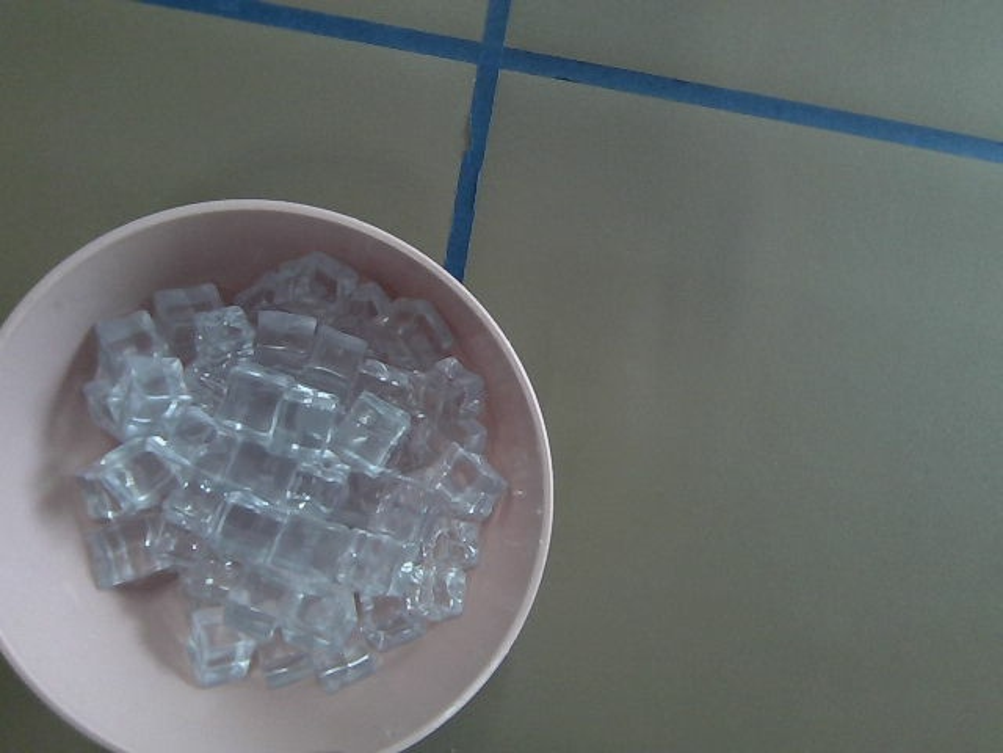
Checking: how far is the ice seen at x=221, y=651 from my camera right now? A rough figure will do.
11 in
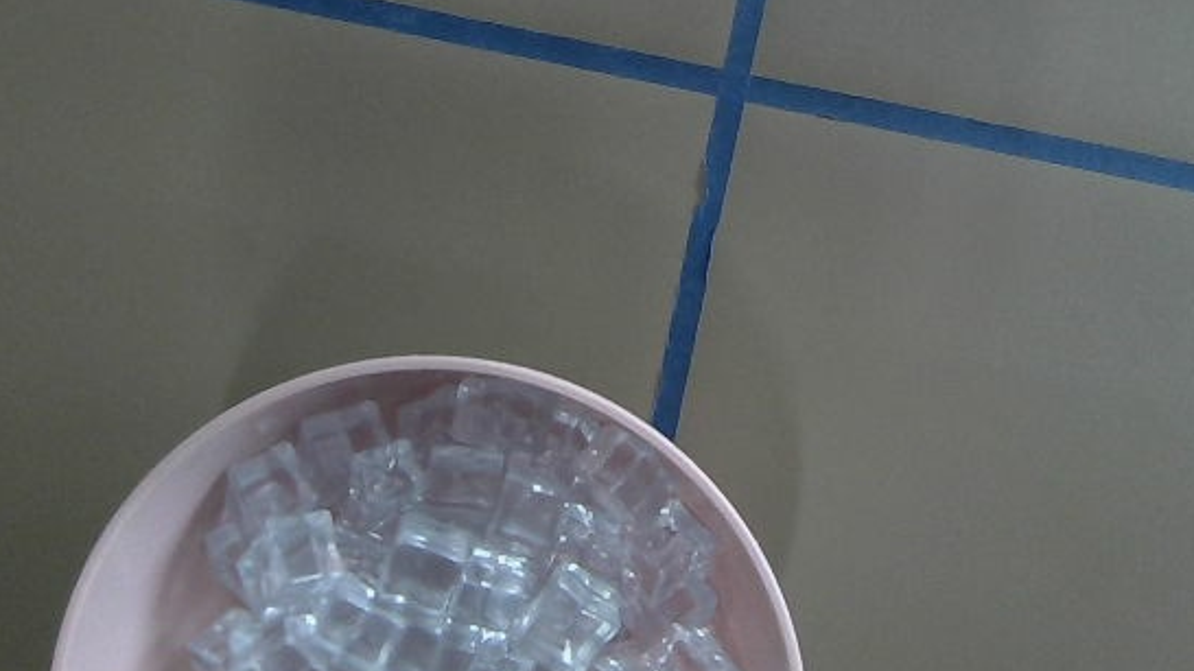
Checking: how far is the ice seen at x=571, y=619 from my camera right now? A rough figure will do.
12 in
